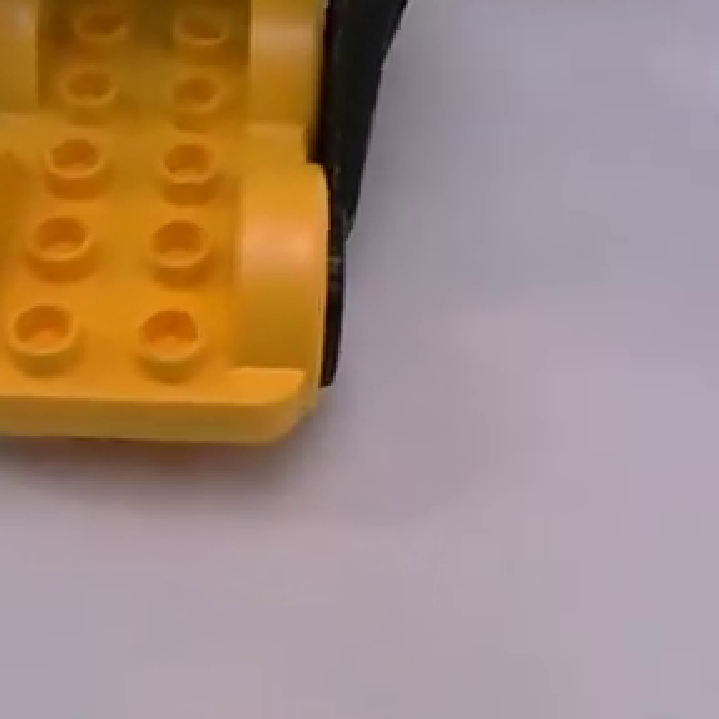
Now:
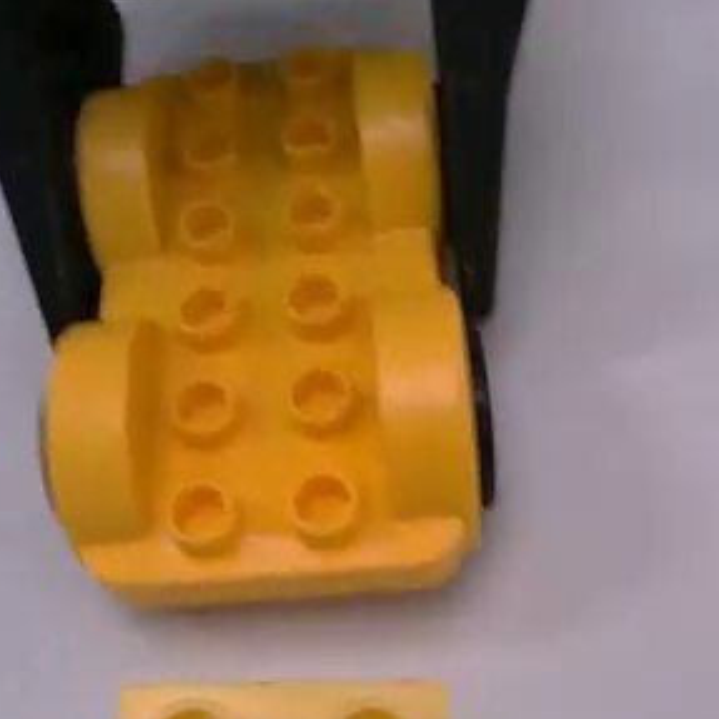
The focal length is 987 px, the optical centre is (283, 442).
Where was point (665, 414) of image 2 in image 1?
[488, 342]
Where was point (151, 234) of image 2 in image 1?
[31, 83]
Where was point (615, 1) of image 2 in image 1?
[464, 12]
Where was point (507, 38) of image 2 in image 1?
out of view
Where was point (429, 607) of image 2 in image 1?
[265, 478]
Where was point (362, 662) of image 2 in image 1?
[196, 520]
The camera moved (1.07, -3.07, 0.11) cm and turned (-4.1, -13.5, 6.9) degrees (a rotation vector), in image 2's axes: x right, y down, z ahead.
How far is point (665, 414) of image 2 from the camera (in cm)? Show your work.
Same point in image 1: (488, 342)
Lens distortion: small
With the camera's turn undone = (488, 342) rotated by (4.1, 13.5, -6.9) degrees = (732, 218)
Parallax in y = 218 - 414 = -196 px
Pixels from centre = 218 - 442 = -224 px
Depth = (focal length × move down - pixels from centre × move ahead) / parallax = (987 × (-3.07) - (-224) × 0.11) / (-196) = (-3030.09 - (-24.64)) / (-196) = -3005.45 / (-196) = 15.3 cm
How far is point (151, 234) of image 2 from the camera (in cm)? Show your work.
Same point in image 1: (31, 83)
Lens distortion: small
With the camera's turn undone = (31, 83) rotated by (4.1, 13.5, -6.9) degrees = (220, 35)
Parallax in y = 35 - 234 = -199 px
Pixels from centre = 35 - 442 = -407 px
Depth = (focal length × move down - pixels from centre × move ahead) / parallax = (987 × (-3.07) - (-407) × 0.11) / (-199) = (-3030.09 - (-44.77)) / (-199) = -2985.32 / (-199) = 15.0 cm
